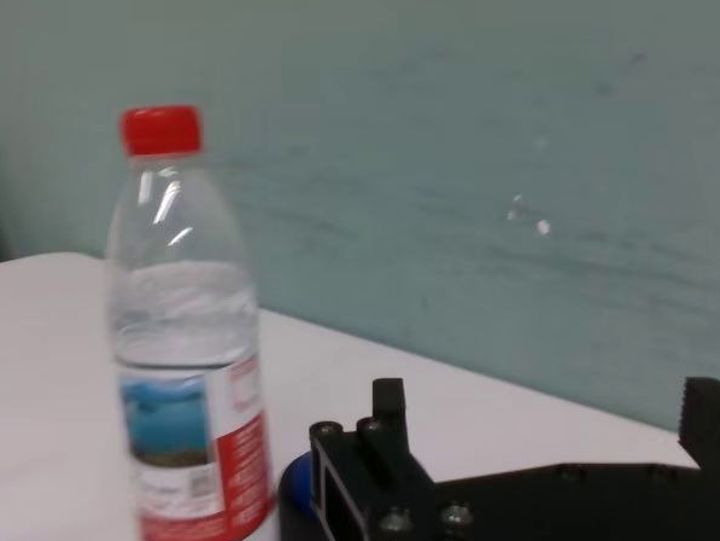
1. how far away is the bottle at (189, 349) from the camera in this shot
The camera is 30.2 centimeters from the bottle at (189, 349).
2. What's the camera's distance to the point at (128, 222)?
Its depth is about 30.2 centimeters.
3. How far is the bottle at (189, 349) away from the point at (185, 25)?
Just about 51.3 centimeters.
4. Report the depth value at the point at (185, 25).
Somewhere near 72.6 centimeters.
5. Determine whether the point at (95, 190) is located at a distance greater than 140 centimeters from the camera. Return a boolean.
false
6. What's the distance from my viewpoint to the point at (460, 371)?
Close to 58.8 centimeters.
